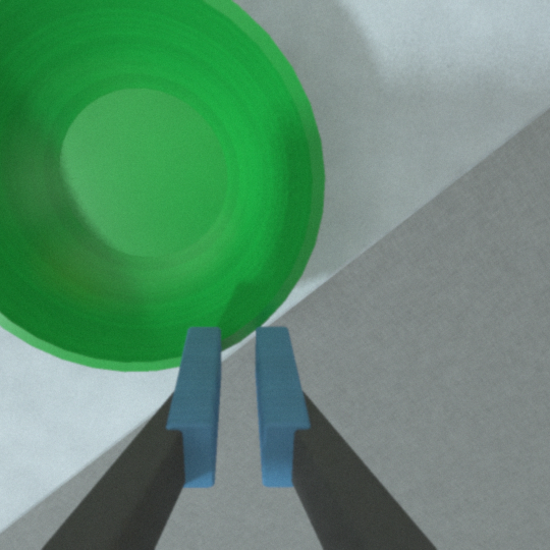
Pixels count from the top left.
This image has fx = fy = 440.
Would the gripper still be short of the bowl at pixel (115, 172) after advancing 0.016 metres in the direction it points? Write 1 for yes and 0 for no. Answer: 1
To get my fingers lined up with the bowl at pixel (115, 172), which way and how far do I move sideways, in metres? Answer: Left 0.036 metres
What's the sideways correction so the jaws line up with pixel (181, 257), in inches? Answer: Left 0.7 inches
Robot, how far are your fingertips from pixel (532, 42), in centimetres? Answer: ~12.1 centimetres
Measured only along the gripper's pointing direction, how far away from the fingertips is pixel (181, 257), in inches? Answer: ~1.2 inches
